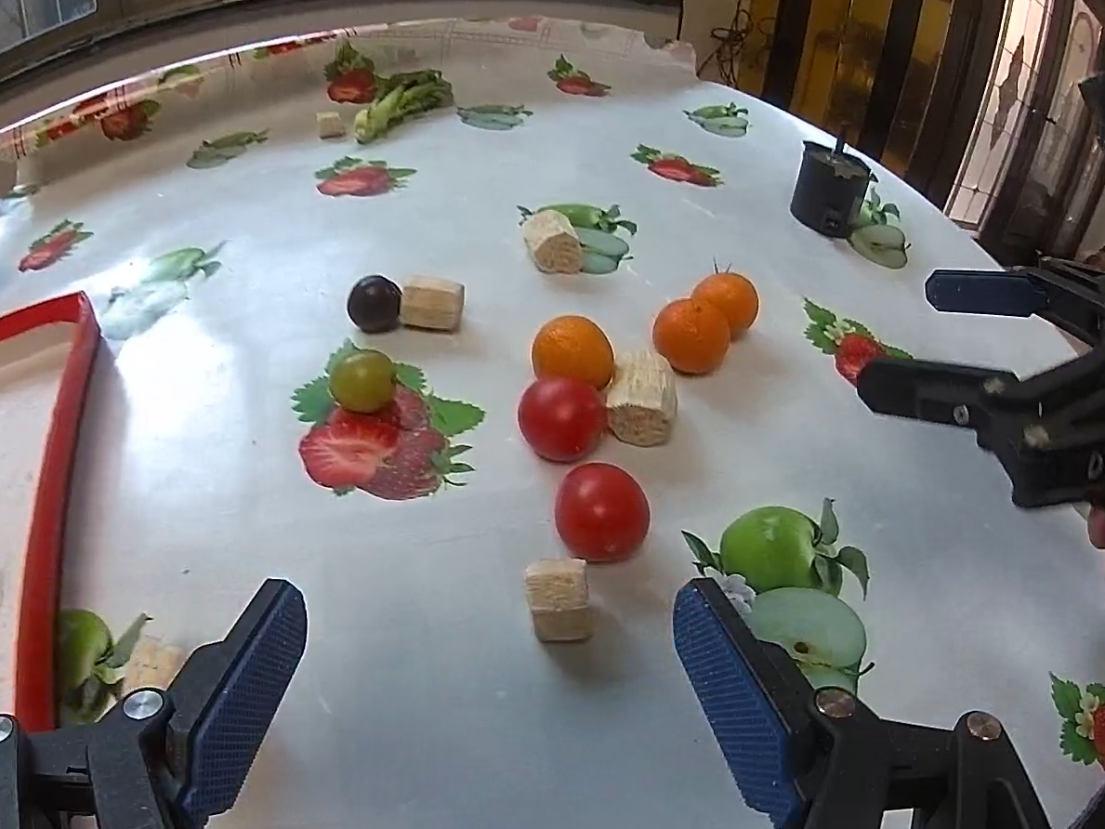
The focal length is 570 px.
Prompt: If the aim is to nudge the black cup so it ends up further from the green tomato at pixel (x=361, y=380), should the gripper contact the black cup on its right or left side from the camera's perspective?
Response: Left

Prompt: If x increases rightward in the image, is the image x of the black cup minus the image x of the dark plum positive or negative?
Response: Positive

Prompt: For the sentence 'the green tomato at pixel (x=361, y=380) is ___ than the black cup', which word would give a wrong statement, bigger or smaller?
Response: Bigger

Prompt: A rangefinder aimed at the green tomato at pixel (x=361, y=380) accidentally measured the black cup instead. Is the resulting reading for the green tomato at pixel (x=361, y=380) too low or too high?
Response: Too high

Prompt: Held at the same distance in front of a wrist camera, which would block less of the view, the black cup or the green tomato at pixel (x=361, y=380)?
Response: The green tomato

Prompt: To slide the dark plum to the horizontal centre of the photo, which way should it move, left or right?
Response: Right

